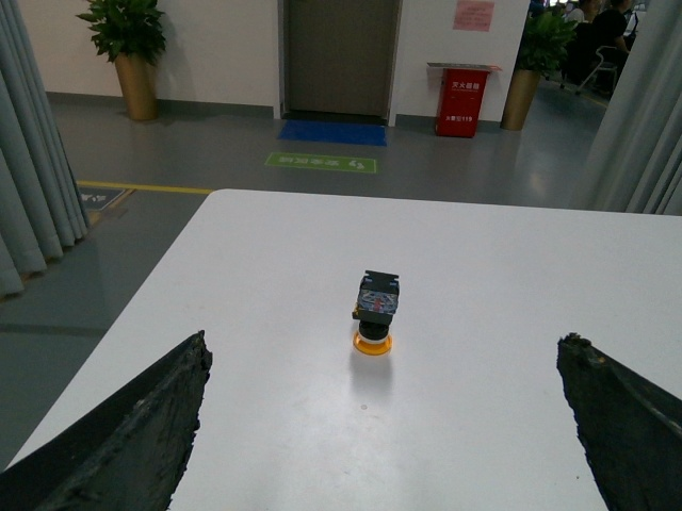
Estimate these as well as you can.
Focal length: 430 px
1. Which is the closer of the two, the spot at pixel [345, 476] or the yellow button at [373, 309]?
The spot at pixel [345, 476].
2. Which is the closer of the two, the spot at pixel [231, 396] or the spot at pixel [197, 323]?
The spot at pixel [231, 396].
3. Which is the closer of the two, the spot at pixel [656, 460] or the spot at pixel [257, 415]?
The spot at pixel [656, 460].
4. Which is the closer of the two, the spot at pixel [133, 393] or the spot at pixel [28, 147]?
The spot at pixel [133, 393].
5. Tell me the distance between the yellow button at [373, 309] and the spot at pixel [231, 396]. Use mm.
136 mm.
